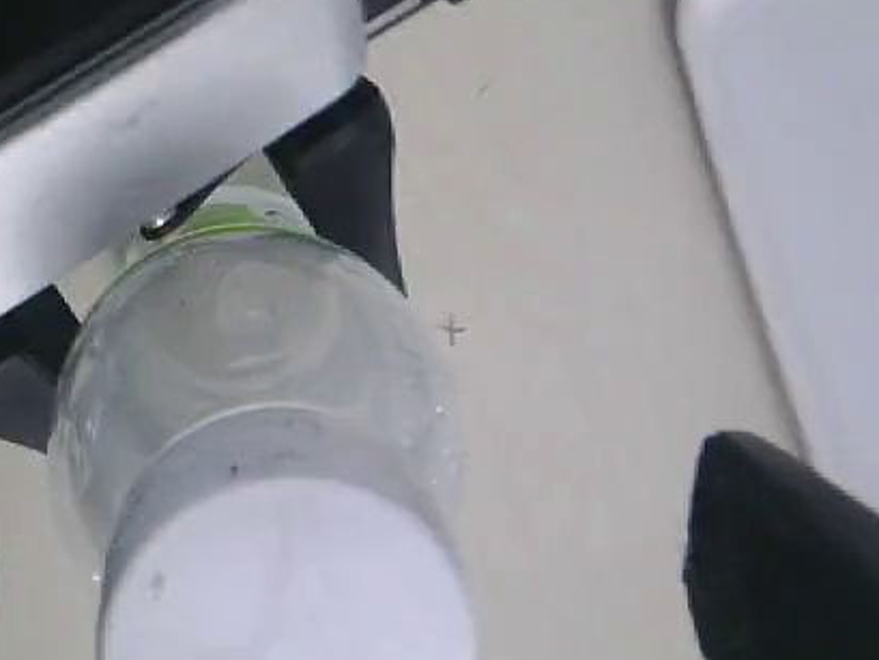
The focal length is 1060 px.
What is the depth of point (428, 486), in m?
0.141
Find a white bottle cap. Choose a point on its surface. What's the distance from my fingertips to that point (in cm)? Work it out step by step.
Where the fingertips would meet: at (344, 516), depth ~ 12.0 cm
White bottle cap: at (286, 630), depth ~ 11.1 cm
Ahead = object depth - fingertip depth = 11.1 - 12.0 = -0.9 cm
Right of the fingertips ~ -0.6 cm
Down from the fingertips ~ 0.9 cm
Distance = sqrt(ahead**2 + right**2 + down**2) = sqrt((-0.9)**2 + (-0.6)**2 + 0.9**2) = 1.4 cm
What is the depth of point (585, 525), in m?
0.351
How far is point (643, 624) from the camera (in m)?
0.351
